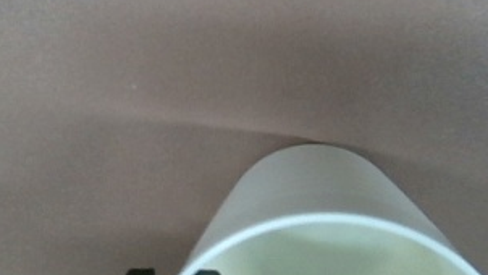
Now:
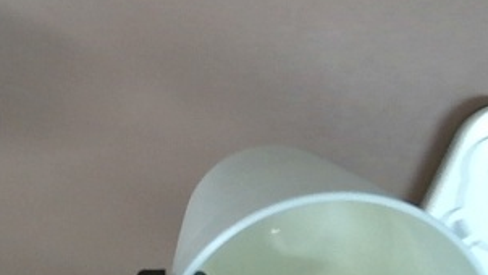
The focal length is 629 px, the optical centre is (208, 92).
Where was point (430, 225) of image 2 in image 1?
moved
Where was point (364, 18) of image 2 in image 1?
out of view
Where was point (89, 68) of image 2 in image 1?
out of view
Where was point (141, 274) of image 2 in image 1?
on the gripper
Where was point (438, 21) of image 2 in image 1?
out of view
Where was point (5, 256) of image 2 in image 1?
out of view
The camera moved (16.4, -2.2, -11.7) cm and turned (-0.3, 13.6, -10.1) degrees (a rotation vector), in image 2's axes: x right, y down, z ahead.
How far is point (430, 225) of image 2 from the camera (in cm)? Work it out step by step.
Same point in image 1: it moved, so can't triangulate
Depth ≈ 14.1 cm
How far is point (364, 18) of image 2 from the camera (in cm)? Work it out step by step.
Same point in image 1: out of view, so can't triangulate
Depth ≈ 36.9 cm
